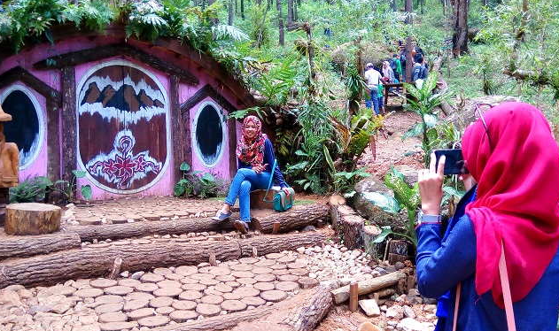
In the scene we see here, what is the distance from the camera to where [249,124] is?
6445 mm

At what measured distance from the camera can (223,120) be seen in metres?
8.30

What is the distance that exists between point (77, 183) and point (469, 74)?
56.9 feet

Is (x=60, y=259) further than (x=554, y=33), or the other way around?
(x=554, y=33)

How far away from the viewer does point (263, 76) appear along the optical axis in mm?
8178

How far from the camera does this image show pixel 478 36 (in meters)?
6.49

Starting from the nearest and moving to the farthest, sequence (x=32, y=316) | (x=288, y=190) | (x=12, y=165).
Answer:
(x=32, y=316)
(x=12, y=165)
(x=288, y=190)

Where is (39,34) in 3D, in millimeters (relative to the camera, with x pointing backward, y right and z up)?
(-6318, -3078, 1676)

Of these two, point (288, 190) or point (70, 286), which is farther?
point (288, 190)

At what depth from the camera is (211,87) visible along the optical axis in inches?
321

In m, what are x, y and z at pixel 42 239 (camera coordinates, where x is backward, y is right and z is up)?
(-4.91, -2.36, -0.74)

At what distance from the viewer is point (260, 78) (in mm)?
8296

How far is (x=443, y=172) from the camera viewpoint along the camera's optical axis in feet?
5.51

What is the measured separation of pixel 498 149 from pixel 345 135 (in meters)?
5.99

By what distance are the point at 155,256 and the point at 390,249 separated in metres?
2.50

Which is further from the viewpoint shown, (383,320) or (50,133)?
(50,133)

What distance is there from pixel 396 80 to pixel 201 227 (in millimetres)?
11951

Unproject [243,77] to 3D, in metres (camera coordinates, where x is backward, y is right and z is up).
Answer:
(-8.20, -0.61, 1.47)

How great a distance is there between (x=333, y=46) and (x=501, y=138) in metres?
11.2

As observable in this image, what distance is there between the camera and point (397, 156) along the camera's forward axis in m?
9.02

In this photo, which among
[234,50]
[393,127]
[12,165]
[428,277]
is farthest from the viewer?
[393,127]

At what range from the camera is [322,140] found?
7.56 metres

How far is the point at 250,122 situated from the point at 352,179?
5.78ft
